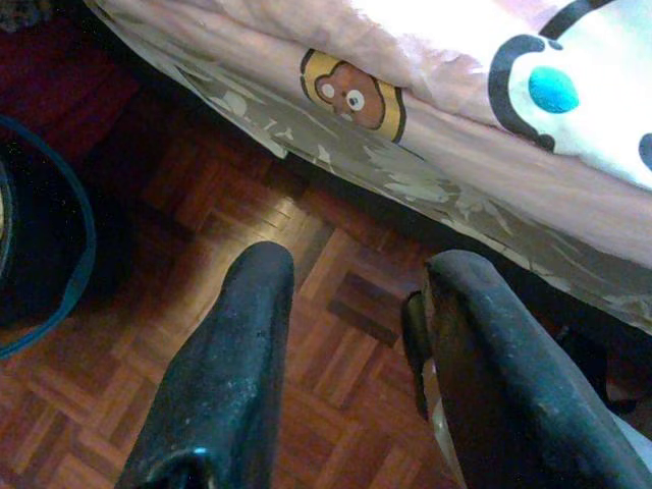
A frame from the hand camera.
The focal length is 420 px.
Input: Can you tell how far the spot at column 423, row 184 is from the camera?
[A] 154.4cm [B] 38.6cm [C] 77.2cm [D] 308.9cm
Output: [B]
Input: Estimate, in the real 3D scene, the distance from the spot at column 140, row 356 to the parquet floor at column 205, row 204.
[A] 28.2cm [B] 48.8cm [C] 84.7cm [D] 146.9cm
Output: [A]
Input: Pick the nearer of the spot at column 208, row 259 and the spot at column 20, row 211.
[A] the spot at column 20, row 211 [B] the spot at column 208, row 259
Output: [A]
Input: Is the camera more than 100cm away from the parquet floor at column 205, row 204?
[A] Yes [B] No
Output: [B]
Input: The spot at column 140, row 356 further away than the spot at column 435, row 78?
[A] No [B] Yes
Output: [B]
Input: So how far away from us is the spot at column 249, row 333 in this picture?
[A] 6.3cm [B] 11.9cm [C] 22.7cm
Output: [A]
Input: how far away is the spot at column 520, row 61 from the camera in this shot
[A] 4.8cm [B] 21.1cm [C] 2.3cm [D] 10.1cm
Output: [B]
